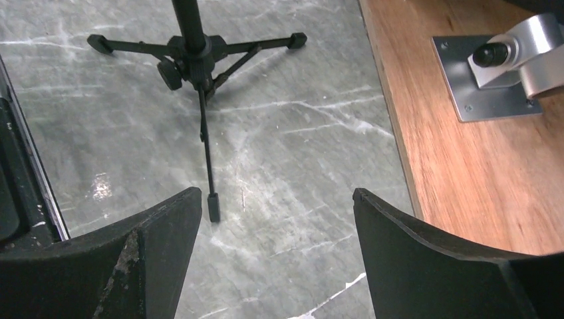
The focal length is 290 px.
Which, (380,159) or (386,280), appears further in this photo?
(380,159)

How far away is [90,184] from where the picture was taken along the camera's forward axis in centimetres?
23.0

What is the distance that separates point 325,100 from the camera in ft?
0.928

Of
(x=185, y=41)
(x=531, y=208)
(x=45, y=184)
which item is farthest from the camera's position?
(x=531, y=208)

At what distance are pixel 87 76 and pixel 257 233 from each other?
0.207 metres

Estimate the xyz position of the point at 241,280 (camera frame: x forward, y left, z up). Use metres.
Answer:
(0.224, 0.036, -0.096)

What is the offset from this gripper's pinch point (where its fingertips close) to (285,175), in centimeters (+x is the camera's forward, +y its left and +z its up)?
(10.6, -0.4, 0.4)

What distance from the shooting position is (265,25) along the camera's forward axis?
30.0cm

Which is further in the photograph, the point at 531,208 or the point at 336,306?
the point at 531,208

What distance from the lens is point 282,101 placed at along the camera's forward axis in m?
0.276

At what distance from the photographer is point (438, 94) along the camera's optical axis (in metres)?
0.289

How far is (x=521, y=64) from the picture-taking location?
9.80 inches

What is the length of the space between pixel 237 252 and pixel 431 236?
0.176 metres

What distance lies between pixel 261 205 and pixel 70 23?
0.818ft

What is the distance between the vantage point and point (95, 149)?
239 millimetres

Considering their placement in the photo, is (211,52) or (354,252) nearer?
(211,52)

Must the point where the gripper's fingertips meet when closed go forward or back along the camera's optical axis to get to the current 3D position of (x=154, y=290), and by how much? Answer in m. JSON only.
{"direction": "back", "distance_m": 0.051}

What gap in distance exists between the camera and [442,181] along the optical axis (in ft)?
0.857

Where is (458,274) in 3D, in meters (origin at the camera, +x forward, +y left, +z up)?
(0.057, -0.034, -0.023)

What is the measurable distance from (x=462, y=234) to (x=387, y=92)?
147mm

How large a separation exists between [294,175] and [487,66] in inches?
7.99

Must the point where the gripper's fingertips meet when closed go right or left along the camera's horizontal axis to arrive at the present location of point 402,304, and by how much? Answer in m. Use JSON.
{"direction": "right", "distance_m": 0.041}

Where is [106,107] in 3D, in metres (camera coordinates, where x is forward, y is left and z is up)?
(0.250, 0.158, 0.045)

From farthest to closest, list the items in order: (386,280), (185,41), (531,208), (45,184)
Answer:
(531,208), (45,184), (185,41), (386,280)

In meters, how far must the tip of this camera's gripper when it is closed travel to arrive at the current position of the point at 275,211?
0.099

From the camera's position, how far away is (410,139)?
269mm

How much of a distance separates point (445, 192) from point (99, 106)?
0.316 m
